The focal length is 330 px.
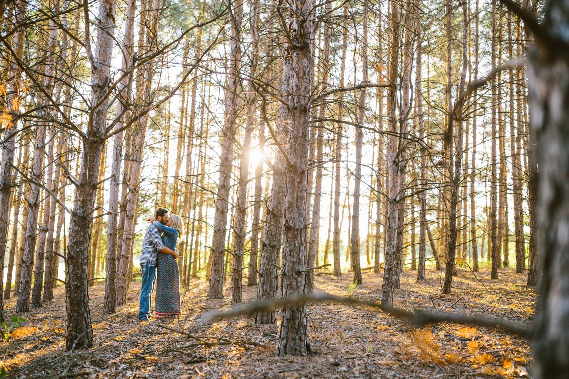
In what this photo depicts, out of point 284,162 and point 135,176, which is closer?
point 284,162

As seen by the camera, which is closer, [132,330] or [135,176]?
[132,330]

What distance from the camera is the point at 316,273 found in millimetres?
18188

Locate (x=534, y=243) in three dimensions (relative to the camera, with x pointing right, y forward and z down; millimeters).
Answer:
(7149, 9570, 1558)

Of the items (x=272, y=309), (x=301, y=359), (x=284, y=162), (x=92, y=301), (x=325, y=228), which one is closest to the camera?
(x=301, y=359)

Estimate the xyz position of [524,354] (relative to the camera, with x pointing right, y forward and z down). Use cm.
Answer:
(297, 414, 204)

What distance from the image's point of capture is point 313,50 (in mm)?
4914

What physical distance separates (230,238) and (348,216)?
28.2 feet

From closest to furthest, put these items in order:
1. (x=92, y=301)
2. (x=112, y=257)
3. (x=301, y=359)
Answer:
(x=301, y=359) → (x=112, y=257) → (x=92, y=301)

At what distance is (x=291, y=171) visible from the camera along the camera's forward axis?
372cm

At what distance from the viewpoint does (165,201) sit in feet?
51.8

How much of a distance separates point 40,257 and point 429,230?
510 inches

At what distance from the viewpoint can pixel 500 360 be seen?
3.99m

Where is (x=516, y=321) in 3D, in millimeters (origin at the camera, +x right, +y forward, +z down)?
(4107, 5910, 2337)

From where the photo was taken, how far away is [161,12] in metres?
3.43

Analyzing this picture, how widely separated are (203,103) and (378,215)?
1587 cm

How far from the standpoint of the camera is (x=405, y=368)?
148 inches

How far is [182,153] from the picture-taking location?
1734 centimetres

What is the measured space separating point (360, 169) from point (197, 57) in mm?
12099

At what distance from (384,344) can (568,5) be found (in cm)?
465

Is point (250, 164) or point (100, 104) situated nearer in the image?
point (100, 104)

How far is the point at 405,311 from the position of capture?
1.04 m

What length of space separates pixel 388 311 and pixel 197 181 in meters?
13.2
